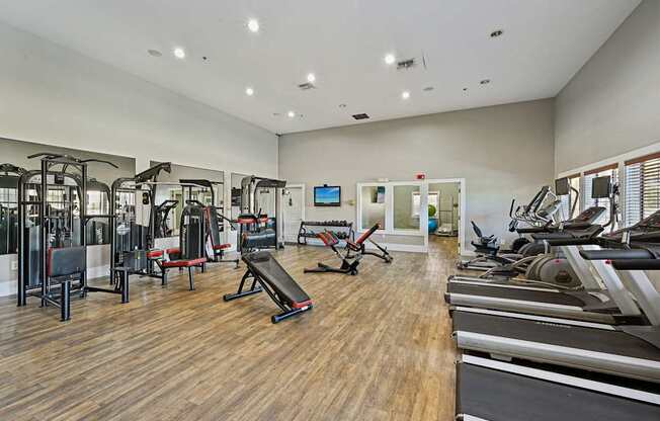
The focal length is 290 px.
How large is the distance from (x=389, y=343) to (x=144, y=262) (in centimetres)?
424

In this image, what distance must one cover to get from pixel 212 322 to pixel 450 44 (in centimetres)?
529

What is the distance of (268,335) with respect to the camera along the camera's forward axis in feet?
9.64

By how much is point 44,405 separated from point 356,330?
2.44 metres

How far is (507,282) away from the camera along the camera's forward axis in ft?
13.5

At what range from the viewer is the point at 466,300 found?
3.38 meters

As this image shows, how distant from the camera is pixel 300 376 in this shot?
2.23m

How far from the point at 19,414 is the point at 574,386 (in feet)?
11.2

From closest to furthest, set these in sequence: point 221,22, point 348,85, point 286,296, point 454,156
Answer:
point 286,296, point 221,22, point 348,85, point 454,156

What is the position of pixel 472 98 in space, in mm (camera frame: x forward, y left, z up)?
(7121, -3463, 2723)

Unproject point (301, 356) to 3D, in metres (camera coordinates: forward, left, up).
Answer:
(2.53, 0.25, -1.26)

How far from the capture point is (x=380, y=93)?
22.2 ft

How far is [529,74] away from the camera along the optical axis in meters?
5.80

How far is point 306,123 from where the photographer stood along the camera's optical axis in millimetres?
9156

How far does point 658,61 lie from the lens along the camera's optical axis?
336 centimetres

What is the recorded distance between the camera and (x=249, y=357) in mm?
2510

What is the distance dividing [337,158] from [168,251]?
585 centimetres

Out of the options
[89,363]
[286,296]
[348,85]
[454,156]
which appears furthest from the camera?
[454,156]

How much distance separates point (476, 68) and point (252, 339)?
5.91 m

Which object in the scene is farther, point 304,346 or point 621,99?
point 621,99

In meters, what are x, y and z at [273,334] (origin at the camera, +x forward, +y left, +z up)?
(2.96, 0.57, -1.26)

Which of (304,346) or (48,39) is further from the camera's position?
(48,39)

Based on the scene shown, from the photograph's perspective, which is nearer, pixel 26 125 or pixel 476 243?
pixel 26 125
